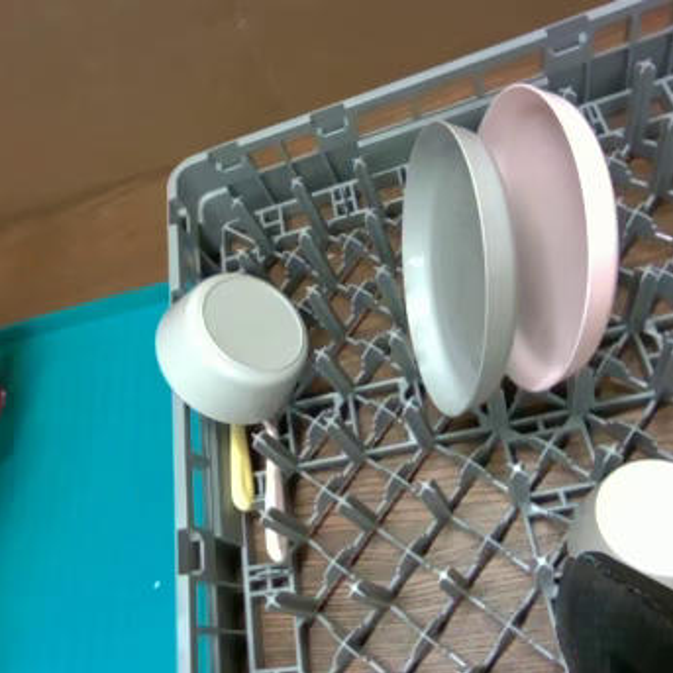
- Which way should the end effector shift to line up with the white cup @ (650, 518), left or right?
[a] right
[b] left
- a
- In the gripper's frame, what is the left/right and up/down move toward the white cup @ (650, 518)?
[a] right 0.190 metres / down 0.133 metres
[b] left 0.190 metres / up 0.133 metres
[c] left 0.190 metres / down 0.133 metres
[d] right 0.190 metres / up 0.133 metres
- a
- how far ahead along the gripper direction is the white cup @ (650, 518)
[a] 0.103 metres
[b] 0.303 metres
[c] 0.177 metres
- c
